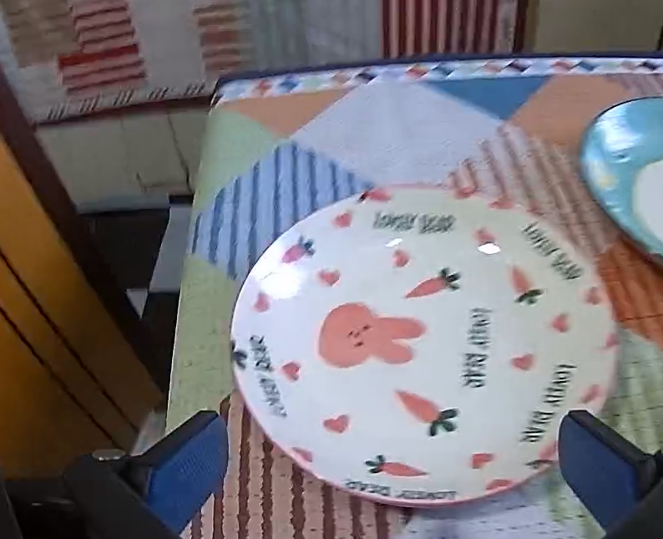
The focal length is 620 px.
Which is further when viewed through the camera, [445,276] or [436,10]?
[436,10]

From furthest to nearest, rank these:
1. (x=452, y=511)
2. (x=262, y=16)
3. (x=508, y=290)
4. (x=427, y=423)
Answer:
(x=262, y=16) → (x=508, y=290) → (x=427, y=423) → (x=452, y=511)

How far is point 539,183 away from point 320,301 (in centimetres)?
18.3

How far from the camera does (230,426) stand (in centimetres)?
31.7

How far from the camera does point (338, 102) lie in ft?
1.645

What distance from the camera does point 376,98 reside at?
0.500 meters

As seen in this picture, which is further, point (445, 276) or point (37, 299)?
point (37, 299)

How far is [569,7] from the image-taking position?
3.872 ft

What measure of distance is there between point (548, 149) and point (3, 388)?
44.9 centimetres

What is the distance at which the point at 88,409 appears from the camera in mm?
524

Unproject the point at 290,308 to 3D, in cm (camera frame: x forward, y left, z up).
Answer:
(34.5, 2.3, -2.1)

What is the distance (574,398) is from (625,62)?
38.4 cm

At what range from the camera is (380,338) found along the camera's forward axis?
13.20 inches

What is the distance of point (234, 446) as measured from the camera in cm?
30.9

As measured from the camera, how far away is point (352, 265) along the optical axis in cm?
36.8

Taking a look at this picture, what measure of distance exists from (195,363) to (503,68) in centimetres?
36.9

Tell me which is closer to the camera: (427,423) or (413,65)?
(427,423)

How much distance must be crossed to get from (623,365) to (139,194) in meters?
1.372

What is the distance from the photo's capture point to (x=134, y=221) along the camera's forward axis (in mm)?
1512

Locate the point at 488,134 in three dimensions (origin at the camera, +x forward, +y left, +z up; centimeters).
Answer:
(45.7, -11.9, 10.3)

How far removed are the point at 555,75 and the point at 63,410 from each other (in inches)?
20.33

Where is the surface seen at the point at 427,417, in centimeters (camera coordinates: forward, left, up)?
(30.2, -4.7, -7.4)

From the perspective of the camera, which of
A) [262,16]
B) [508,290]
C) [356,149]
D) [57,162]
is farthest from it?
[57,162]
